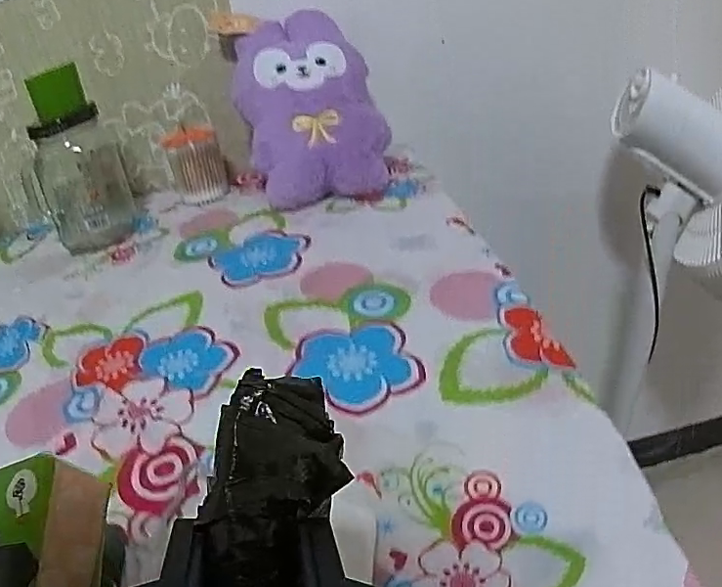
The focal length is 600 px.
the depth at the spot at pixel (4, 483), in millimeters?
Around 122 mm.
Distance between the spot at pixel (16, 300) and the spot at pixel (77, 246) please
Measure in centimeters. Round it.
Around 9 cm.
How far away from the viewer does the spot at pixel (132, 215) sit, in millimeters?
Around 578 mm.
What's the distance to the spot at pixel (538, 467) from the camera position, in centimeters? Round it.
Around 27 cm.
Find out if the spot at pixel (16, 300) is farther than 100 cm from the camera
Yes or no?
No.
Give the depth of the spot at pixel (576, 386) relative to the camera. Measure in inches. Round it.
Around 13 in.
